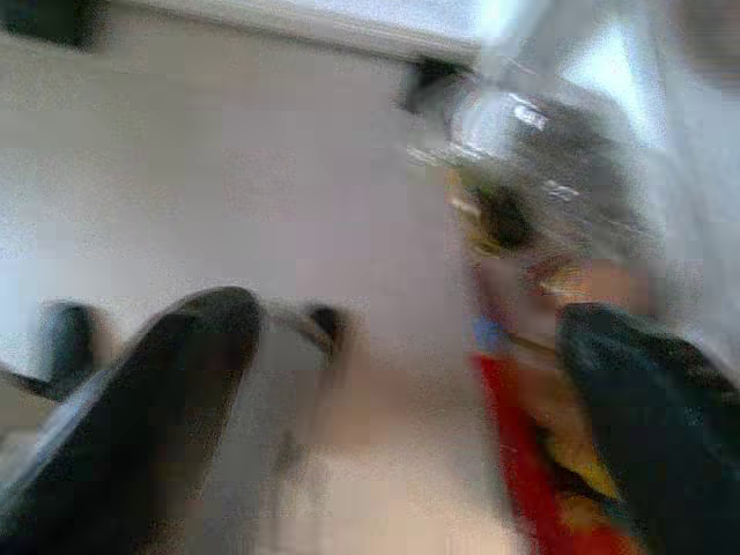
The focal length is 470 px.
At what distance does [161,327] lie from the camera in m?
0.07

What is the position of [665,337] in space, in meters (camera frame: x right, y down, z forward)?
(0.048, 0.010, 0.075)

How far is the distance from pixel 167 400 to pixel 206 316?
0.059ft

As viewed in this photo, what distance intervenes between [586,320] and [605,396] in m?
0.01

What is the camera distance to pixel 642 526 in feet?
0.24

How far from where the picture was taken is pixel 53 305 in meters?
0.59

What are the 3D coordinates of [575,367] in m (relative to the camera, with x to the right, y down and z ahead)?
(0.041, 0.018, 0.091)

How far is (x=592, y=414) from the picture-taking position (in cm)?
8.5

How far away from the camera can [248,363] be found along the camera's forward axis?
4.17 inches

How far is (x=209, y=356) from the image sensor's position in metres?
0.08

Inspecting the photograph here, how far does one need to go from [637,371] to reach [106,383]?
0.08m

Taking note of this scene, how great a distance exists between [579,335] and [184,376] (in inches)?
2.80

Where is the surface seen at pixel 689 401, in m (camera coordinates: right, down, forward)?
(0.044, 0.017, 0.063)

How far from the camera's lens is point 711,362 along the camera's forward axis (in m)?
0.07

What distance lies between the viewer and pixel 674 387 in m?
0.07

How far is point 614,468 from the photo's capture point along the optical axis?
0.08 metres
